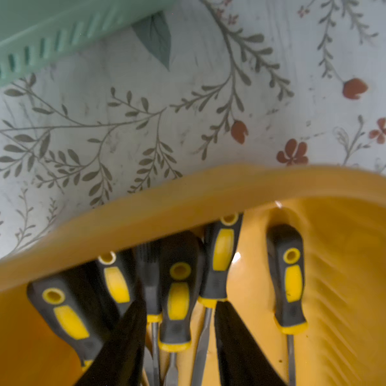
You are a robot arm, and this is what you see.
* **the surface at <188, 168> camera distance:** 11.1 centimeters
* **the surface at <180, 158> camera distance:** 10.9 centimeters
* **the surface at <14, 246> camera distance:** 11.4 centimeters
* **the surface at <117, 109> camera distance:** 9.9 centimeters
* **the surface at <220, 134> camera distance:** 10.7 centimeters
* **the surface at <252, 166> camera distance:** 11.2 centimeters
